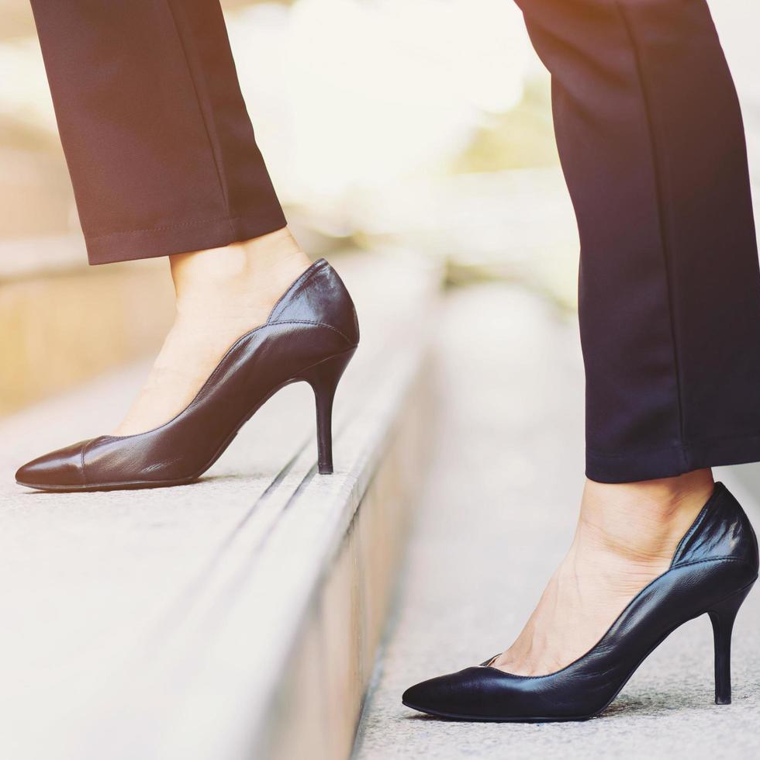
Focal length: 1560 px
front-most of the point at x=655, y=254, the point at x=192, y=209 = The point at x=655, y=254.
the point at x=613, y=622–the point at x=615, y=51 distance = 353 mm.
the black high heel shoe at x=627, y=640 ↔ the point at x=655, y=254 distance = 245 mm.
